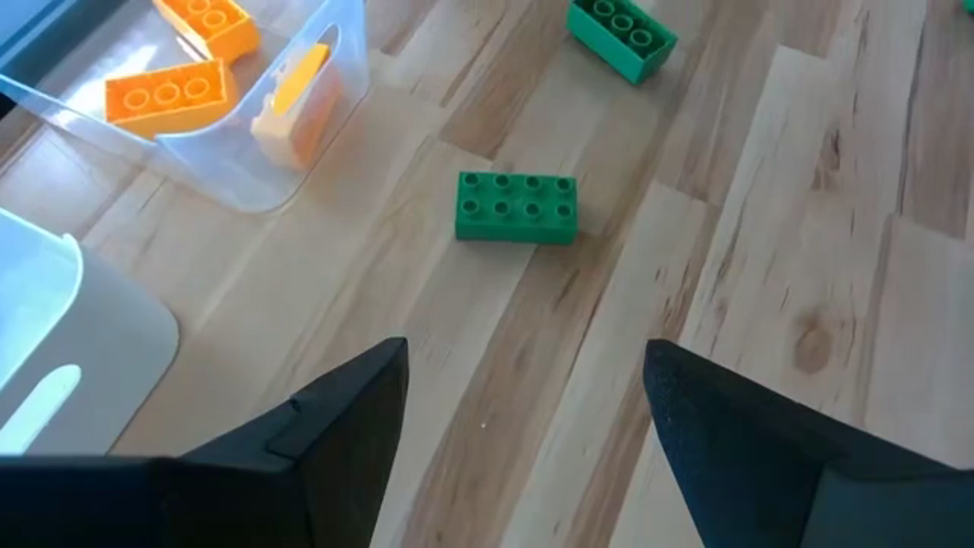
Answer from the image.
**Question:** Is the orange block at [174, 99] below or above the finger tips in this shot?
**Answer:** above

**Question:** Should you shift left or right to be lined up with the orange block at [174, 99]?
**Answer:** left

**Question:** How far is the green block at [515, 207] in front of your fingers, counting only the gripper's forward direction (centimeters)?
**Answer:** 16.0 centimeters

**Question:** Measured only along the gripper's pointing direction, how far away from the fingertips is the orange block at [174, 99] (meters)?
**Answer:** 0.191 meters

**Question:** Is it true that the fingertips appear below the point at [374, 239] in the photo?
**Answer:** yes

